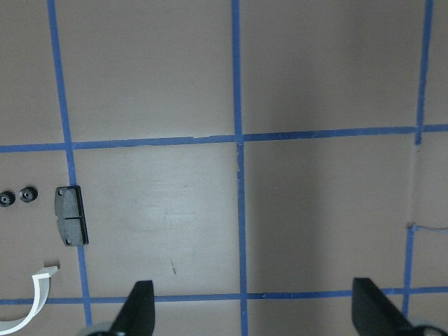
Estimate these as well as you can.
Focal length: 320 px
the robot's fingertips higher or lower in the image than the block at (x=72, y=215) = lower
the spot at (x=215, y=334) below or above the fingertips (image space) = below
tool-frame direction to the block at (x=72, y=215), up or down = down
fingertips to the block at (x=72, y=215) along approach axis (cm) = 30
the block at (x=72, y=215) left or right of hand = left
